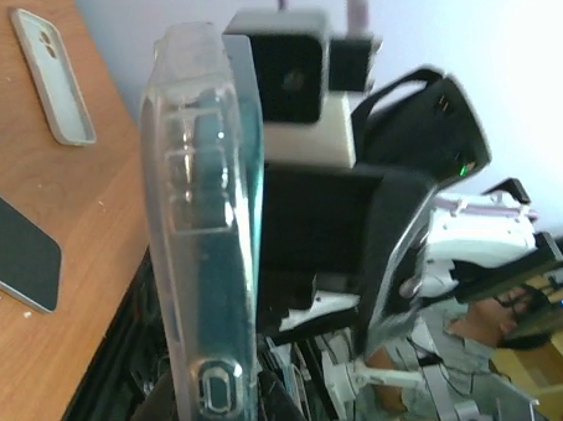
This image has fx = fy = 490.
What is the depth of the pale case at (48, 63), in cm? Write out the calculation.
Real span ≈ 15.9 cm
Edges: (30, 13), (78, 145)
Span in pixels = sqrt((78 - 30)^2 + (145 - 13)^2) = 140 px
Depth = focal length * real span / span in pixels = 490 * 15.9 / 140 = 55.6 cm
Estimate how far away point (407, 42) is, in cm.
69.1
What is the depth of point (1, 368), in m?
0.338
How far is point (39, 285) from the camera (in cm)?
39.7
